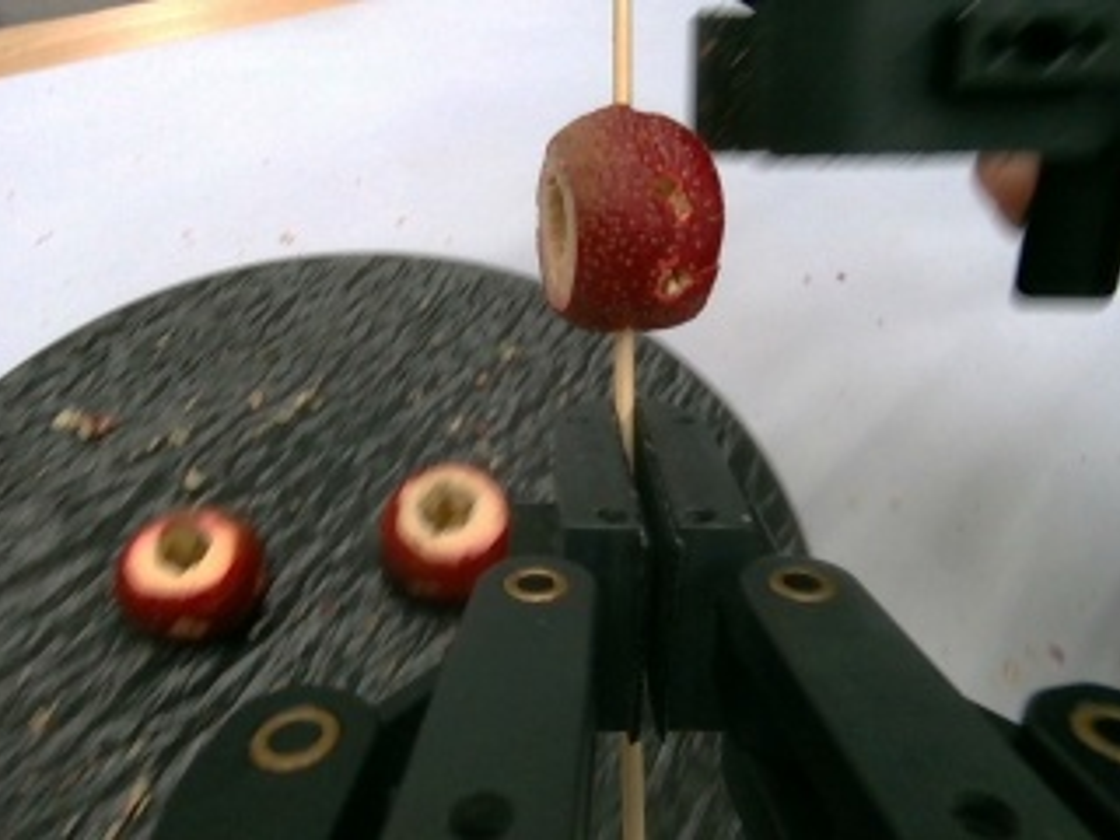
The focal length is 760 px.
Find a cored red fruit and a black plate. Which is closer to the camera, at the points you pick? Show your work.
Cored red fruit: pixel (631, 229), depth: about 7.9 cm
Black plate: pixel (295, 376), depth: about 21.4 cm
Depths: 7.9 < 21.4
Closer to the camera: cored red fruit
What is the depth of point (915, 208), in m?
0.334
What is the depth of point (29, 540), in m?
0.170
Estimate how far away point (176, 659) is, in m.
0.162
